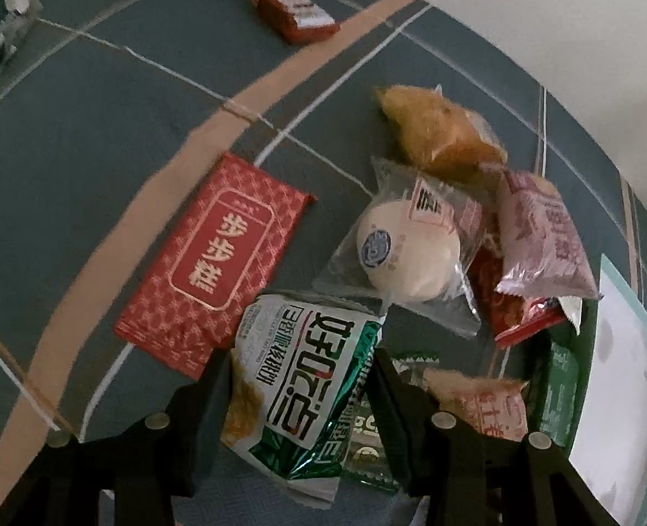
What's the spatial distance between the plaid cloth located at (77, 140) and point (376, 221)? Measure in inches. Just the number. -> 7.4
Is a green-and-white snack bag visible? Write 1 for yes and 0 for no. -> 1
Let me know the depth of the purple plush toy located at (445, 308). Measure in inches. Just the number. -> No purple plush toy in view.
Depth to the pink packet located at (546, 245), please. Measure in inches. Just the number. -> 5.5
